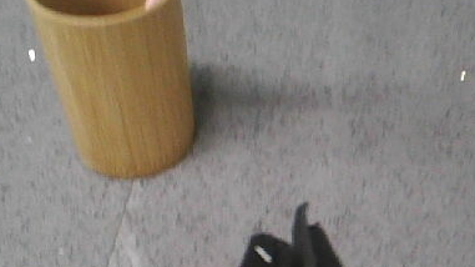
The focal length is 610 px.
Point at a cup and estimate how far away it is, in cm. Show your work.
Pixel: (116, 56)
Opposite edges: (53, 78), (183, 34)
Size in the image = √((183 - 53)² + (78 - 34)²) = 137 px
Actual size ≈ 7.6 cm
Distance = focal length · actual size / size in the image = 610 · 7.6 / 137 = 33.8 cm
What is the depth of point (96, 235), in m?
0.369
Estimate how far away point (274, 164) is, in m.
0.408
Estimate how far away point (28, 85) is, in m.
0.461
